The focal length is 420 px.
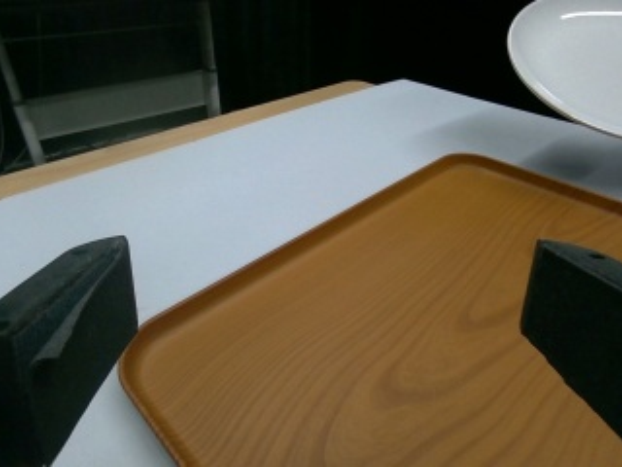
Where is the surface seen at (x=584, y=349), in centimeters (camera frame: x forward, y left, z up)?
(8.0, -5.0, -2.1)

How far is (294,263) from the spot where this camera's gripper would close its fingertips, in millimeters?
181

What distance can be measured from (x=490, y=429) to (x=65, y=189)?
0.379 m

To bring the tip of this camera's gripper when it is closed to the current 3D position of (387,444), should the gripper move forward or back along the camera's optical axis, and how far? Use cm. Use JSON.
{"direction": "forward", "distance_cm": 7.7}

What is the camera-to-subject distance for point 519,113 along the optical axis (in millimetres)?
569

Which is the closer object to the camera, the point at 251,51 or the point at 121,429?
the point at 121,429

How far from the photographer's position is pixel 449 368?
8.92 inches

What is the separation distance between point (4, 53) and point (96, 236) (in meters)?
1.383

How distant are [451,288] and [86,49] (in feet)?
5.293

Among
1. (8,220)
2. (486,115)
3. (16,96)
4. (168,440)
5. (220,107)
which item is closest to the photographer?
(168,440)

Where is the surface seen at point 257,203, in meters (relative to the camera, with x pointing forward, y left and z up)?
(0.362, 0.047, 0.026)

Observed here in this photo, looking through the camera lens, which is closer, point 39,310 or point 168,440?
point 39,310

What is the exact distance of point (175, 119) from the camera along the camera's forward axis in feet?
5.777

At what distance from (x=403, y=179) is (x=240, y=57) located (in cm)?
153.0

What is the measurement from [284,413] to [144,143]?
388 mm

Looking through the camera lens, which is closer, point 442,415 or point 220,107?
point 442,415

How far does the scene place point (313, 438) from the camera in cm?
19.0

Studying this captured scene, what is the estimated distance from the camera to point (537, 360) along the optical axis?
0.766ft

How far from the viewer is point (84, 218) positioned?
1.097 ft

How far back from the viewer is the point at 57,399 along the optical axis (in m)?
0.060

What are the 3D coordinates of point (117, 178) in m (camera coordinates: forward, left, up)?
(0.392, 0.185, 0.053)

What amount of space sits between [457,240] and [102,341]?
0.291 metres

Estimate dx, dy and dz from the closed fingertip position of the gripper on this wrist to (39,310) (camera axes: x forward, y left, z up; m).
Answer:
(-0.056, 0.042, -0.004)

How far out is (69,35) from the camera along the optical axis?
1.385 m

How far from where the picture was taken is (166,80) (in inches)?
65.46

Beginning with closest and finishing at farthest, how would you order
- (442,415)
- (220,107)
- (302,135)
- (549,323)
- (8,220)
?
1. (549,323)
2. (442,415)
3. (8,220)
4. (302,135)
5. (220,107)

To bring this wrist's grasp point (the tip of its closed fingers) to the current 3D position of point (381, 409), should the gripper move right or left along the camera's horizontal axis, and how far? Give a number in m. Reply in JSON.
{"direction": "right", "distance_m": 0.030}
